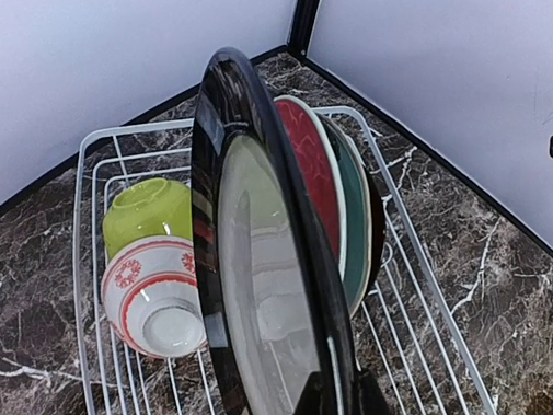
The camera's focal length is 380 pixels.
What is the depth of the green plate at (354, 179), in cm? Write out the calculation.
True size ≈ 11.8 cm
Opposite edges: (342, 131), (364, 296)
Size in the image = √((364 − 342)² + (296 − 131)²) = 166 px
Depth = focal length × true size ÷ size in the image = 380 × 11.8 ÷ 166 = 27.0 cm
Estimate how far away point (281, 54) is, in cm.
64.9
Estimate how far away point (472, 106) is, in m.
0.56
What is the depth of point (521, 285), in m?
0.48
